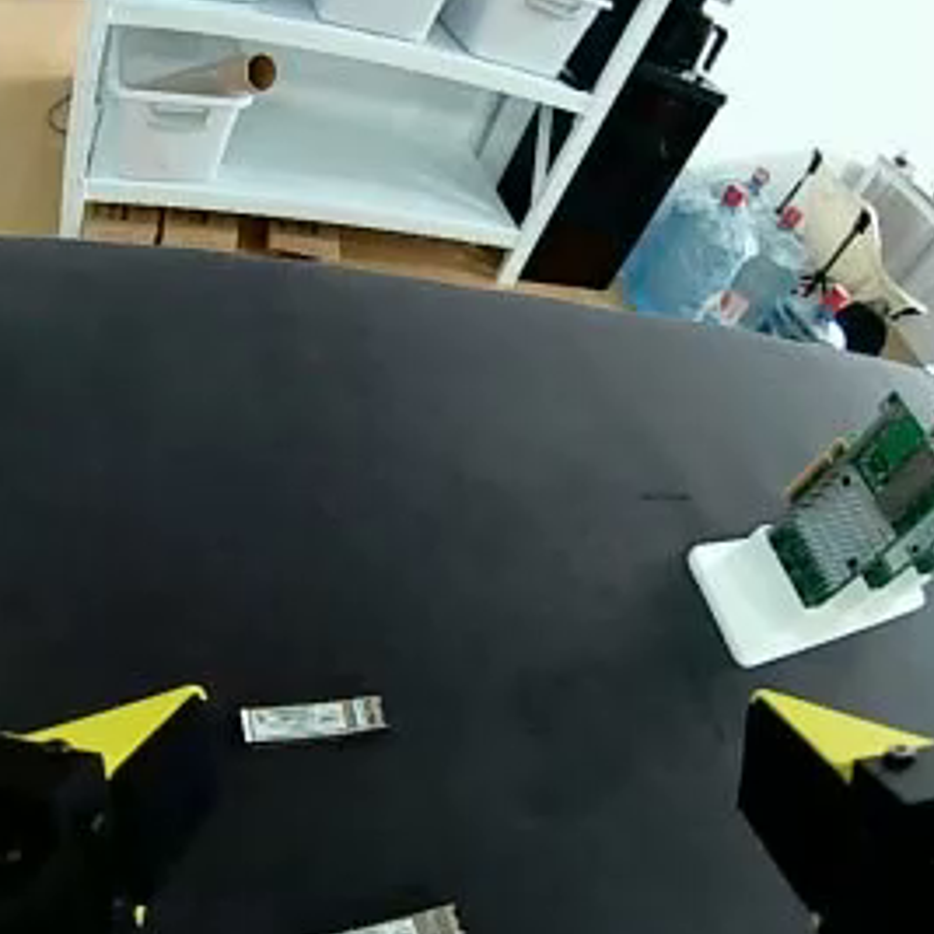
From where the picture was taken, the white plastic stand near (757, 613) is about 0.404 metres away.
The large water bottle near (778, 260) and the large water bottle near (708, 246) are 0.274 metres apart.
